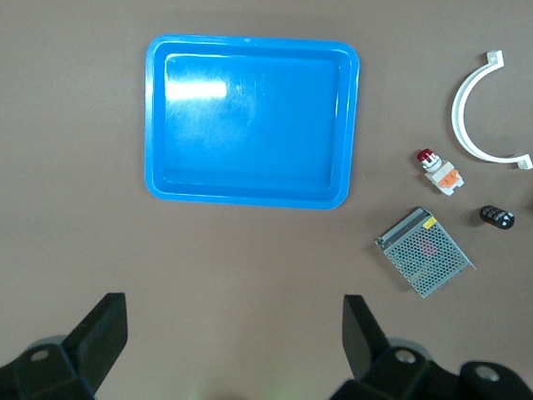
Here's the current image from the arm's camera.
### Does the perforated metal box at (418, 245) measure wider than 70 millimetres across? Write 1 for yes and 0 for no.
1

### What's the depth to the capacitor at (500, 219)?
~580 millimetres

### How far is the perforated metal box at (418, 245) from where the picture was taken?
~600 millimetres

